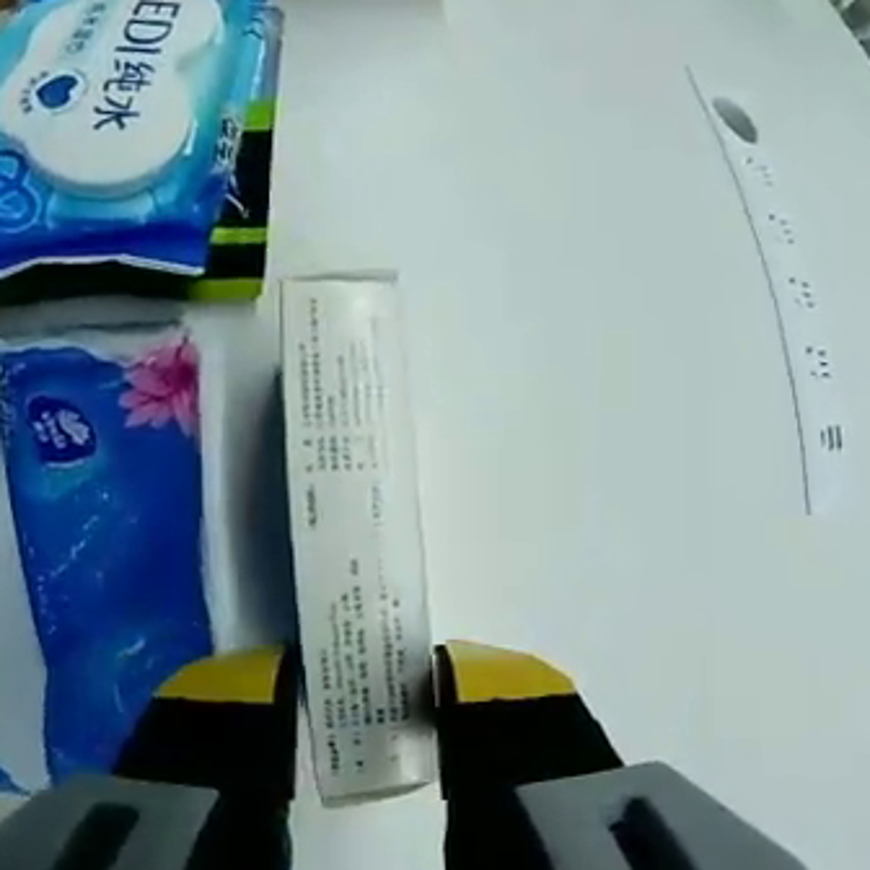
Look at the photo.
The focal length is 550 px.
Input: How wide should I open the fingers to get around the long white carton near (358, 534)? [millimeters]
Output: 28 mm.
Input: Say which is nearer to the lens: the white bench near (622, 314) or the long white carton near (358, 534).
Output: The long white carton.
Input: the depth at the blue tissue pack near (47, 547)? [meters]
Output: 0.102 m.
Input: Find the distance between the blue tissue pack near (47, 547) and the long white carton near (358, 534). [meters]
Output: 0.069 m.
